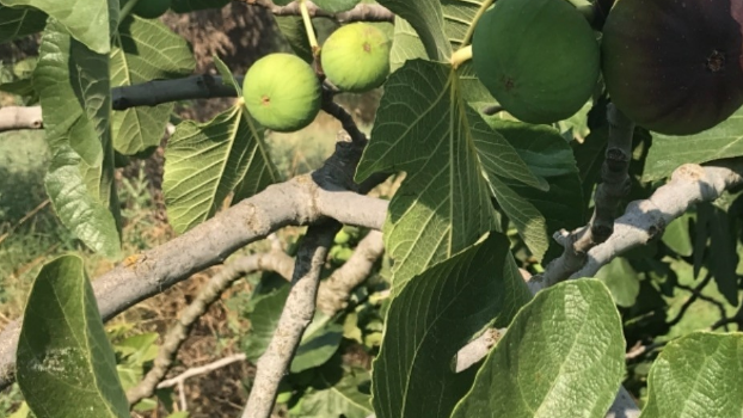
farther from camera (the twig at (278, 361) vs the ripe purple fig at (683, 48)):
twig
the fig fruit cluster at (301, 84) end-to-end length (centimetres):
7
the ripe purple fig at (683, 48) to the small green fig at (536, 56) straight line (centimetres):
4
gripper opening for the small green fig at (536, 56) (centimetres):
4
